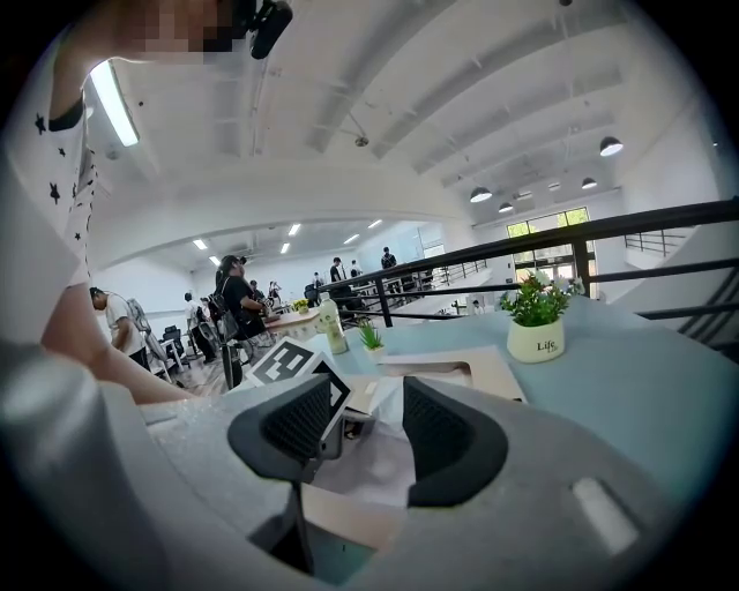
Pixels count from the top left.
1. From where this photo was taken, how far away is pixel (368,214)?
That's 339.5 cm.
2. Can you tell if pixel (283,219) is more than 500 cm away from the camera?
nope
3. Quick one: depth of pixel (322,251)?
597.4 cm.
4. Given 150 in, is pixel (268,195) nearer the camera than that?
yep
